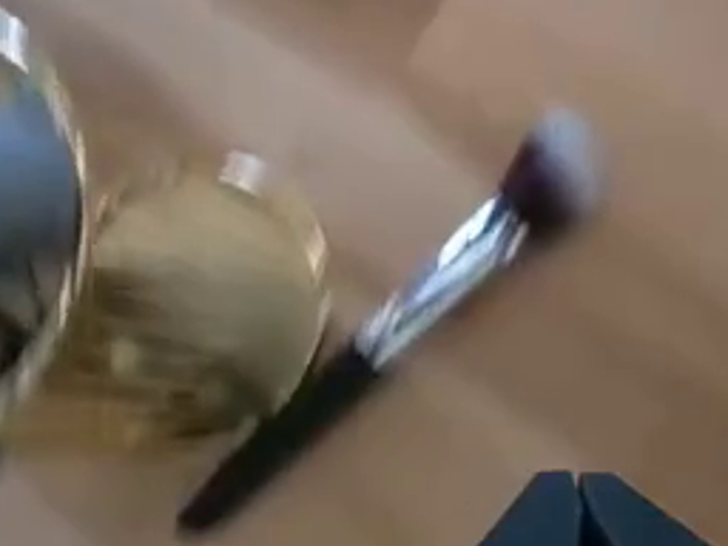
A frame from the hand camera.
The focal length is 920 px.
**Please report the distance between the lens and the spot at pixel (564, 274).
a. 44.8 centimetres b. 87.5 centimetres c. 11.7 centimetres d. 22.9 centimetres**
d

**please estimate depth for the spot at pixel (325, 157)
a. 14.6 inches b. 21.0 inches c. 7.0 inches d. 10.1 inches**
d

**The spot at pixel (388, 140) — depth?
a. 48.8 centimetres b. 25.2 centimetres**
b

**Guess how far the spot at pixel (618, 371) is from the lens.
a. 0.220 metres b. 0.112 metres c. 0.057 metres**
a

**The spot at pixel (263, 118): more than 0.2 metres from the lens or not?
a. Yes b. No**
a

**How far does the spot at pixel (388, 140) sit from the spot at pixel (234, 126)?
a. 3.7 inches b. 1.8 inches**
b

